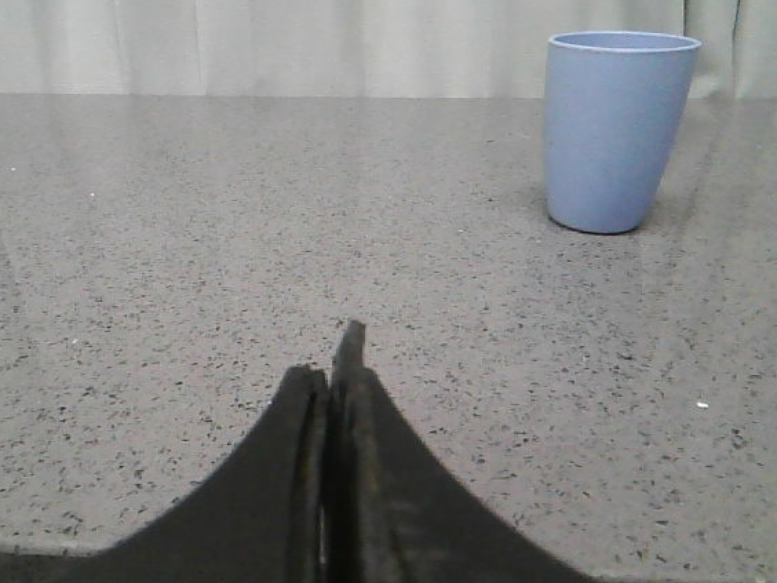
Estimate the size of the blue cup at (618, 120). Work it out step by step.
Physical size ≈ 12.3 cm
Opposite edges: (610, 233), (625, 31)
Apparent size = √((625 − 610)² + (233 − 31)²) = 203 px
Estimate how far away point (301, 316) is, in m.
0.313
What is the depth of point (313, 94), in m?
0.771
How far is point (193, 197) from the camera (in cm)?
46.5
